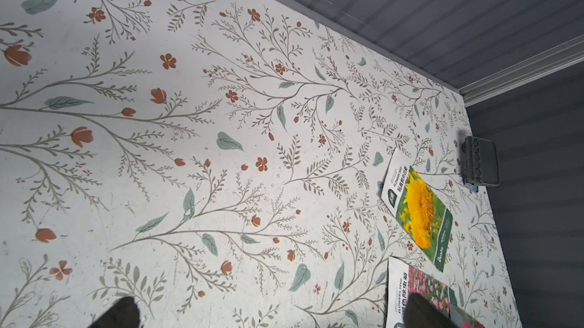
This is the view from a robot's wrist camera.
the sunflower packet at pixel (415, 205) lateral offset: right: 0.248 meters
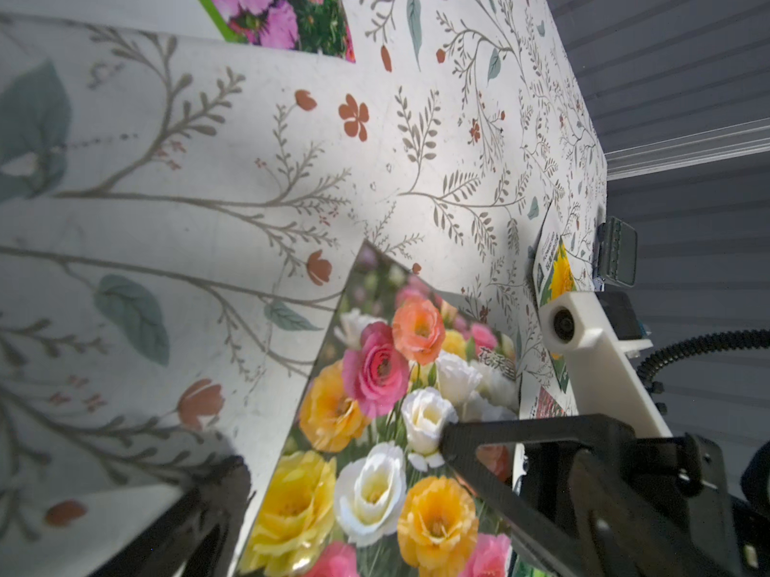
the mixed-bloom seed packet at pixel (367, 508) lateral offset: left: 0.015 meters
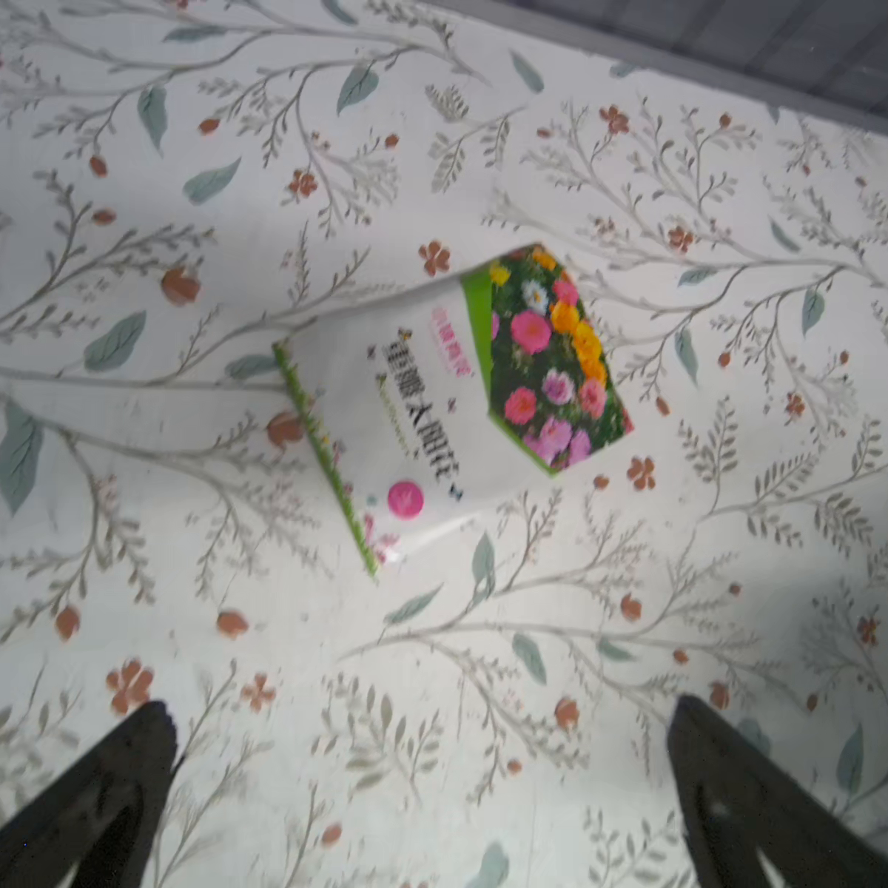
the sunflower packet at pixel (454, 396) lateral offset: right: 0.020 meters
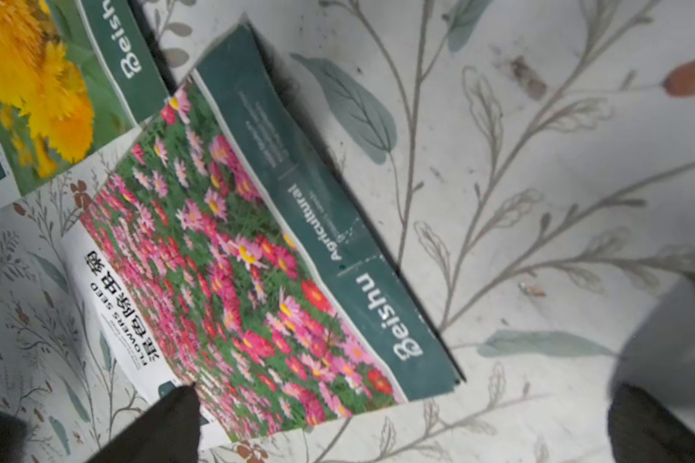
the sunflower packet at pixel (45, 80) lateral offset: left: 0.147 meters
